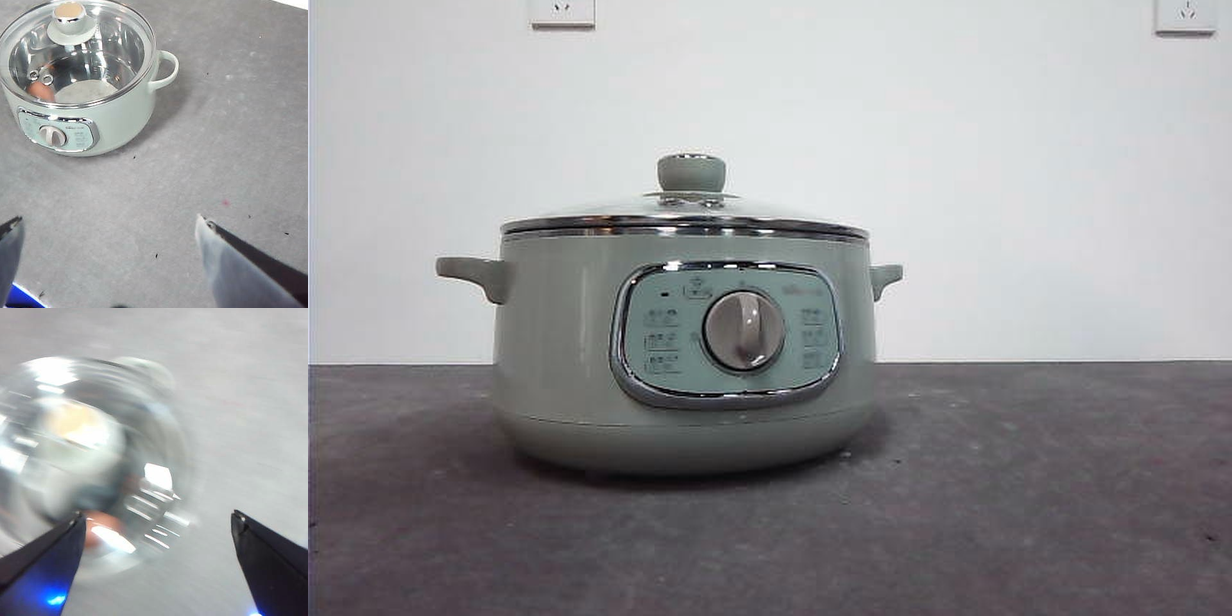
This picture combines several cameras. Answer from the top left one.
Before I do anything, I need to know how wide the pot located at [118, 114] is.
It's about 247 millimeters across.
how far away is the table located at [240, 171] from the camera in this shot
The table located at [240, 171] sits about 505 millimeters away.
